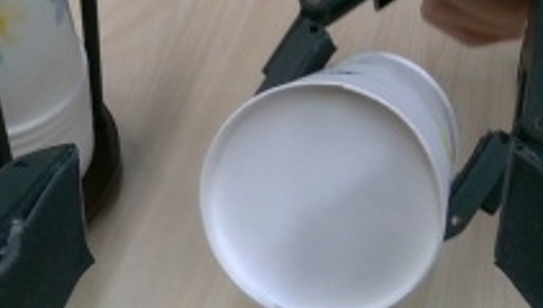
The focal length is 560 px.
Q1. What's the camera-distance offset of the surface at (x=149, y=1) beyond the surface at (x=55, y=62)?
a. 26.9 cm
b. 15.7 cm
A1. b

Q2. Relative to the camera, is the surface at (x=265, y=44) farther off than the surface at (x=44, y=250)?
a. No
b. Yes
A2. b

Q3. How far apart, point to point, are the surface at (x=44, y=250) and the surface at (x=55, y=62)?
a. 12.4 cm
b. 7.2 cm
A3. a

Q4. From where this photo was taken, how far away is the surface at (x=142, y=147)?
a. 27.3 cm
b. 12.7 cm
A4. a

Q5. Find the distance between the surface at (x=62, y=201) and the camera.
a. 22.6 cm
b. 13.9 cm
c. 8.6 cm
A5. c

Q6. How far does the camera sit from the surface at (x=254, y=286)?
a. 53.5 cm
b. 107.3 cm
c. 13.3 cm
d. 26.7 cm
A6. c

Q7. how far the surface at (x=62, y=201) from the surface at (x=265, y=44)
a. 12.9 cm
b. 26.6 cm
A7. b

